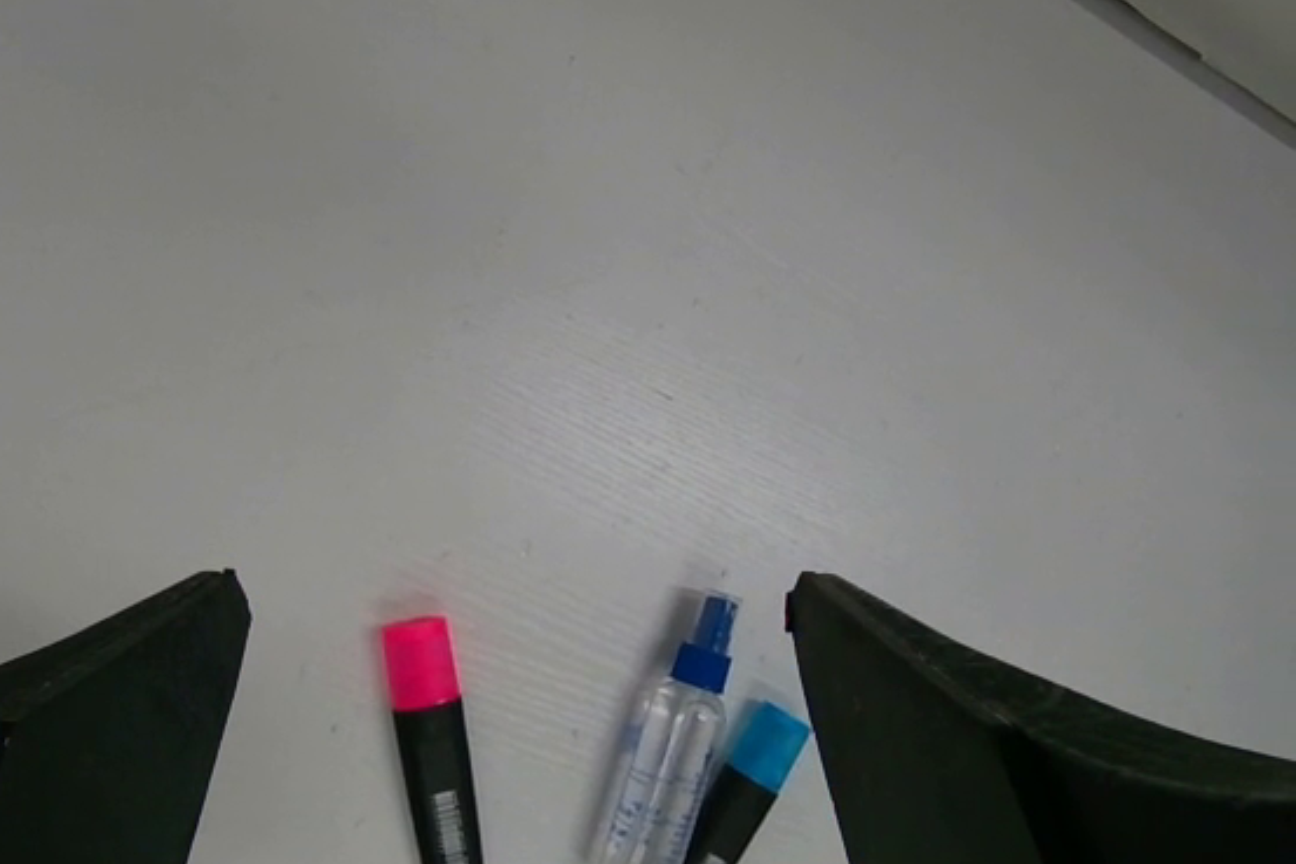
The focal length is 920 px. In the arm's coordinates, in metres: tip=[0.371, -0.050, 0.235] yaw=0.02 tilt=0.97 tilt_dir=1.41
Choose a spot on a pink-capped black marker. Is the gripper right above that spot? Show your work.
Pink-capped black marker: pixel (418, 647)
Where the gripper would land: (395, 561)
Offset right in the picture: about 0.007 m
Offset up in the picture: about -0.033 m
Picture right, in the arm's axes = (cos(yaw), sin(yaw)) = (cos(0.02), sin(0.02)) = (1.000, 0.020)
Picture up, in the arm's axes = (-sin(yaw), cos(yaw)) = (-0.020, 1.000)
Move = offset right * picture right + offset up * picture up = 0.007 * (1.000, 0.020) + (-0.033) * (-0.020, 1.000) = (0.008, -0.033) m
New position = tip + move = (0.371, -0.050) + (0.008, -0.033) = (0.379, -0.083) m
Length of the move = sqrt(0.008^2 + (-0.033)^2) = 0.034 m
Lined up (within 0.02 m)? 0.034 >= 0.02, so no
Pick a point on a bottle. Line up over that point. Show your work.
Bottle: pixel (673, 734)
Where the gripper would land: (395, 561)
Offset right in the picture: about 0.110 m
Offset up in the picture: about -0.070 m
Picture right, in the arm's axes = (cos(yaw), sin(yaw)) = (cos(0.02), sin(0.02)) = (1.000, 0.020)
Picture up, in the arm's axes = (-sin(yaw), cos(yaw)) = (-0.020, 1.000)
Move = offset right * picture right + offset up * picture up = 0.110 * (1.000, 0.020) + (-0.070) * (-0.020, 1.000) = (0.111, -0.068) m
New position = tip + move = (0.371, -0.050) + (0.111, -0.068) = (0.482, -0.118) m
Length of the move = sqrt(0.111^2 + (-0.068)^2) = 0.130 m
Already lined up (within 0.02 m)? 0.130 >= 0.02, so no
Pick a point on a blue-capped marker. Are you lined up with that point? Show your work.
Blue-capped marker: pixel (767, 748)
Where the gripper would land: (395, 561)
Offset right in the picture: about 0.156 m
Offset up in the picture: about -0.081 m
Picture right, in the arm's axes = (cos(yaw), sin(yaw)) = (cos(0.02), sin(0.02)) = (1.000, 0.020)
Picture up, in the arm's axes = (-sin(yaw), cos(yaw)) = (-0.020, 1.000)
Move = offset right * picture right + offset up * picture up = 0.156 * (1.000, 0.020) + (-0.081) * (-0.020, 1.000) = (0.158, -0.078) m
New position = tip + move = (0.371, -0.050) + (0.158, -0.078) = (0.529, -0.128) m
Length of the move = sqrt(0.158^2 + (-0.078)^2) = 0.176 m
Lined up (within 0.02 m)? 0.176 >= 0.02, so no
